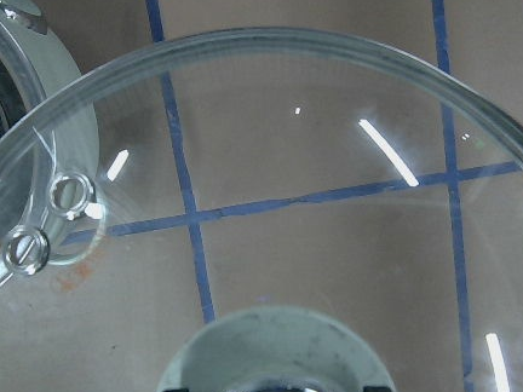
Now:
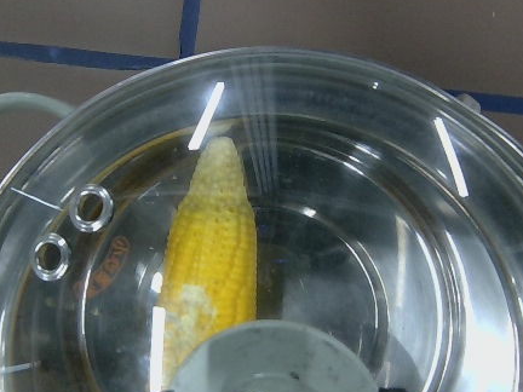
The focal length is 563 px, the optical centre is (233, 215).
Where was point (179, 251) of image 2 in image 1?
out of view
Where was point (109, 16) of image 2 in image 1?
out of view
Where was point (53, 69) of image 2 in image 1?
out of view
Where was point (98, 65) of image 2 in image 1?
out of view
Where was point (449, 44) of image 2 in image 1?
out of view
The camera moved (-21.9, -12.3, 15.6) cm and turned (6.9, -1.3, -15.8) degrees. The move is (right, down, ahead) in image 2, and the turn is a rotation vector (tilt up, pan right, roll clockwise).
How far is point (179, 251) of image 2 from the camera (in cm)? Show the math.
Same point in image 1: out of view, so can't triangulate
Depth by eye ≈ 25.2 cm
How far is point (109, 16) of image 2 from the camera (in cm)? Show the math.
Same point in image 1: out of view, so can't triangulate
Depth by eye ≈ 33.4 cm
